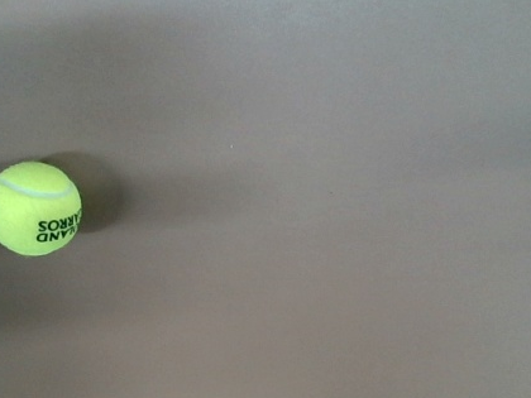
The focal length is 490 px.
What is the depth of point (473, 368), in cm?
51.4
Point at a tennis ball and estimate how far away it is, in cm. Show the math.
Location: (30, 201)
Opposite edges: (32, 162), (32, 255)
Span in pixels = 255 - 162 = 93 px
Physical span: about 6.8 cm
Depth = focal length * physical span / span in pixels = 490 * 6.8 / 93 = 35.8 cm
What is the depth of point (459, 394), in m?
0.53
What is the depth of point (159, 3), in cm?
33.3
